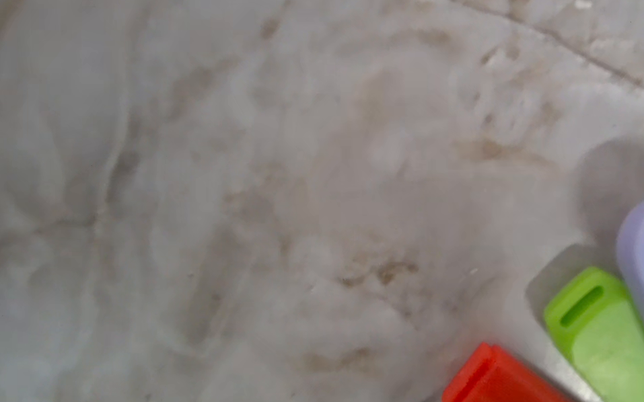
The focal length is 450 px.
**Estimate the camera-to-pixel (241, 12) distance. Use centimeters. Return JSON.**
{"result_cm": 8.5}

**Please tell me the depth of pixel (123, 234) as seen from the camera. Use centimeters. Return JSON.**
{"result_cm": 9.5}

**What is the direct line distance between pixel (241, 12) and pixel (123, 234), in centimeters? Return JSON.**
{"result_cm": 4.3}

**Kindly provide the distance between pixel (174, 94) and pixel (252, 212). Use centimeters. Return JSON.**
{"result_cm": 2.3}

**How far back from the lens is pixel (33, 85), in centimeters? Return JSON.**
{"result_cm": 9.4}

